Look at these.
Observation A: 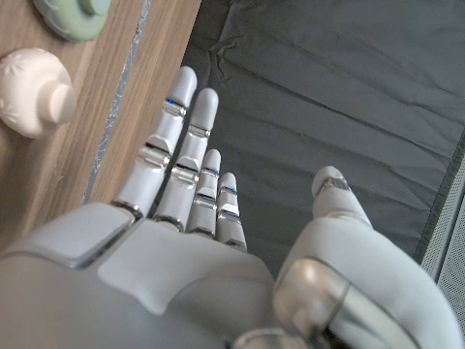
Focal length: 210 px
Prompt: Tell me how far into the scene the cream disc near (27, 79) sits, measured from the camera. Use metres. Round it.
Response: 0.12

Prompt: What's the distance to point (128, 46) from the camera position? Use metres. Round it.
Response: 0.25

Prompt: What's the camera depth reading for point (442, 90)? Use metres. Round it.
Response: 0.66

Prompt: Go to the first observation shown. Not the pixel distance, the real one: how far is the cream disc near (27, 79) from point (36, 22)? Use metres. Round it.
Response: 0.04

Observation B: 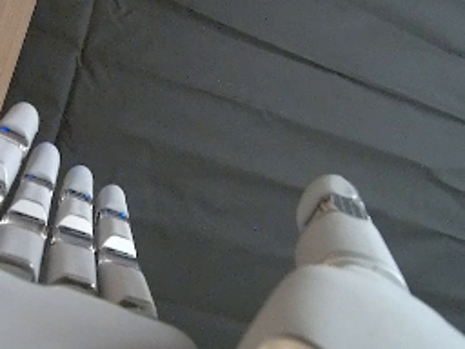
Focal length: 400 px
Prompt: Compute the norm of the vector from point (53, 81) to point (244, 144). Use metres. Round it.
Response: 0.29

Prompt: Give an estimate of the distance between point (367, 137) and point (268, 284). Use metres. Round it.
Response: 0.25

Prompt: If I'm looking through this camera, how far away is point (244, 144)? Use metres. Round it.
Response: 0.62

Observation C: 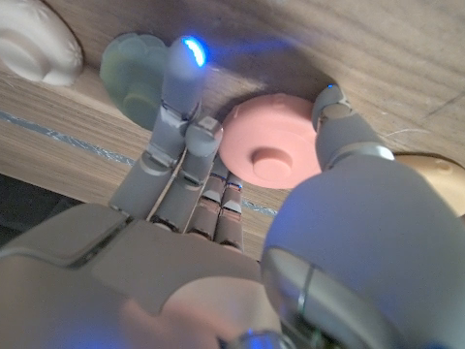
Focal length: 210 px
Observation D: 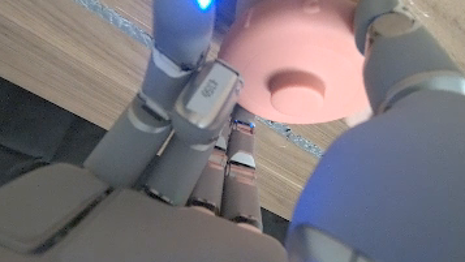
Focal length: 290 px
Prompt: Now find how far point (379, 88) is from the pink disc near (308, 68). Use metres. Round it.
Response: 0.05

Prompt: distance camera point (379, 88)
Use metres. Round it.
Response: 0.08

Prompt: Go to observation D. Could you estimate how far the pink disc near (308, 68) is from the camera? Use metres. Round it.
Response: 0.13

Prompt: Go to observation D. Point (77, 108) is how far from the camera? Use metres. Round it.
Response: 0.41

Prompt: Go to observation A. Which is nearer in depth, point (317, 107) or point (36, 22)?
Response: point (36, 22)

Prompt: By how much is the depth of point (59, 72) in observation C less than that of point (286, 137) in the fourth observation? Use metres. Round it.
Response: 0.19

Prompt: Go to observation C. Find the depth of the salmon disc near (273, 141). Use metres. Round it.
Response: 0.13

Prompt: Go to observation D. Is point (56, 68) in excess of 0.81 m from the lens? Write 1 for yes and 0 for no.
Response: 0

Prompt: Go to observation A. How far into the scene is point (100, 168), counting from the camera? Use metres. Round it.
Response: 0.27

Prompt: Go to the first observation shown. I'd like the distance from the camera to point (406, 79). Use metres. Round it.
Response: 0.64

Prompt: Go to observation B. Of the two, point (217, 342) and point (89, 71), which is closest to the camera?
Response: point (89, 71)

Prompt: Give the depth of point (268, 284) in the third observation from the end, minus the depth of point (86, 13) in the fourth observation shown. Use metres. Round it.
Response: 0.41

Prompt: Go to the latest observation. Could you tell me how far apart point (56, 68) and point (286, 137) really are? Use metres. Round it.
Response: 0.27

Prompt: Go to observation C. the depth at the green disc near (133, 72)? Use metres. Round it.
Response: 0.12

